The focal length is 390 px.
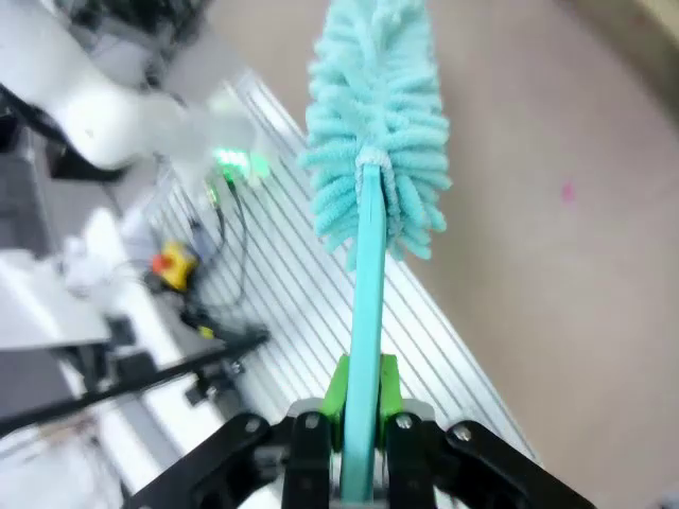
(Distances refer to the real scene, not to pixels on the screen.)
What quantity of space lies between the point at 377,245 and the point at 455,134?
38.1cm

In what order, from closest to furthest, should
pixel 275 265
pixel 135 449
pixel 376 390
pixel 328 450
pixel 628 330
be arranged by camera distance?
pixel 328 450
pixel 376 390
pixel 628 330
pixel 275 265
pixel 135 449

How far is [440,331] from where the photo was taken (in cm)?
50.7

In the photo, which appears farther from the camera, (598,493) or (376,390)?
(598,493)

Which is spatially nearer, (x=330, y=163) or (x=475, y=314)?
(x=330, y=163)

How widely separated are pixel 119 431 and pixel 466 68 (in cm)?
118.1

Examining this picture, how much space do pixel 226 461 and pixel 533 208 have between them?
43.5 cm

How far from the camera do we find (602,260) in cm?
37.1

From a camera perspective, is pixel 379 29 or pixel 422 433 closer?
pixel 422 433

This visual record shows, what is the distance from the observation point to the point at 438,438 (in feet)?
0.324

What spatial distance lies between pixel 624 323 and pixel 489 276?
18.3 cm

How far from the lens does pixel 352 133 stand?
0.158 m

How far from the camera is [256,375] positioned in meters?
0.756

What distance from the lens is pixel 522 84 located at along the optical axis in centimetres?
40.1

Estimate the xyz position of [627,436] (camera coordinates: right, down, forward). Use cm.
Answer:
(38.2, 21.9, 35.3)

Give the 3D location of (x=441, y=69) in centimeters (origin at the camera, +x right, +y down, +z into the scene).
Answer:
(14.9, -25.9, 45.4)

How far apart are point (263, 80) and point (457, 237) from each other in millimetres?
418

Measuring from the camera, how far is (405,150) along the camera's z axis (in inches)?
6.17

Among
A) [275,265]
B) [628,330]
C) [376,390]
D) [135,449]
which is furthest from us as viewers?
[135,449]

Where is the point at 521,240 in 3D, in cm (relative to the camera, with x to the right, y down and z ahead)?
(22.8, -3.0, 42.2)

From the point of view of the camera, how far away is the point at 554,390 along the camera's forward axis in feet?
1.342

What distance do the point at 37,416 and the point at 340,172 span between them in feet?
1.768

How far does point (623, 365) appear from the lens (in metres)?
0.359
